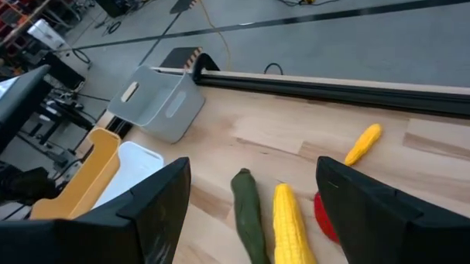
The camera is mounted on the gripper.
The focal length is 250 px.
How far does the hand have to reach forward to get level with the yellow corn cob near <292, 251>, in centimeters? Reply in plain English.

Measured along the approach axis, the fingertips are short of the yellow corn cob near <292, 251> by 10.3 centimeters.

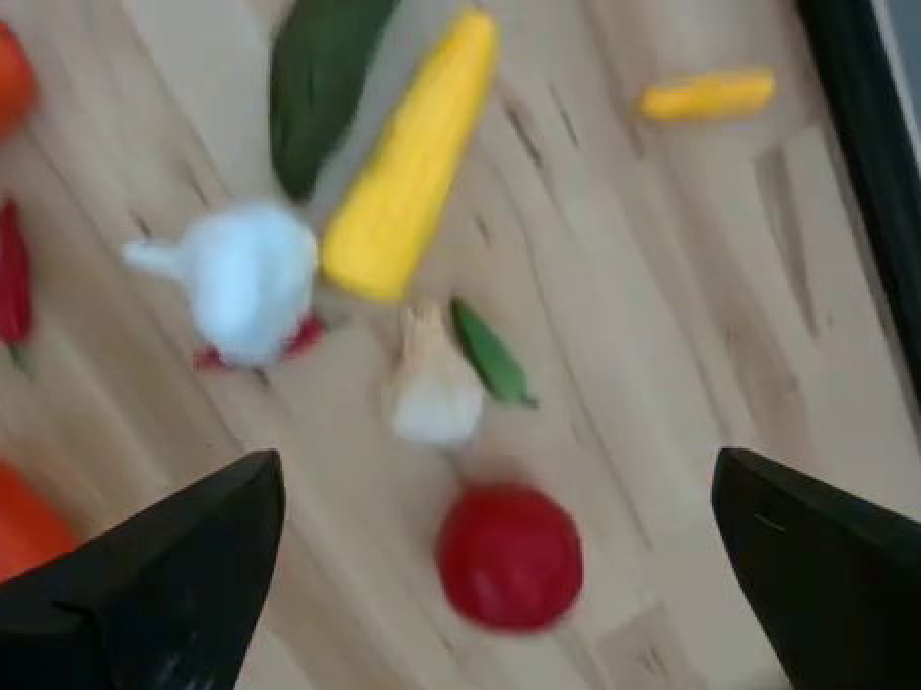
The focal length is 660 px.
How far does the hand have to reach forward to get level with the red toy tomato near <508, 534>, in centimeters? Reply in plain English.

Measured along the approach axis, the fingertips are short of the red toy tomato near <508, 534> by 14.0 centimeters.

